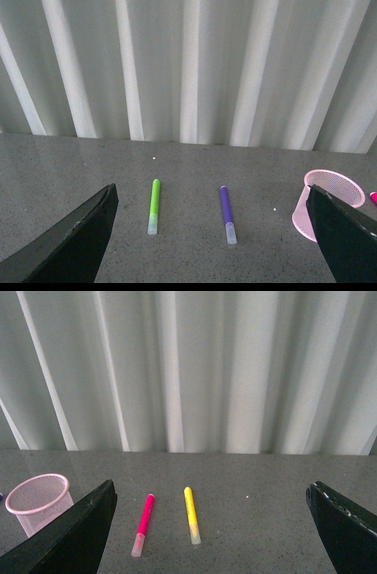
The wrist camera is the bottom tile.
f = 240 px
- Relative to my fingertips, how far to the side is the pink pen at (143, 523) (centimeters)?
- Something like 9.3 centimeters left.
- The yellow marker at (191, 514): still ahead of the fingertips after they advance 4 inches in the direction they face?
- Yes
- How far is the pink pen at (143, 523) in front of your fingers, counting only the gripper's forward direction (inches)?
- 8.4 inches or so.
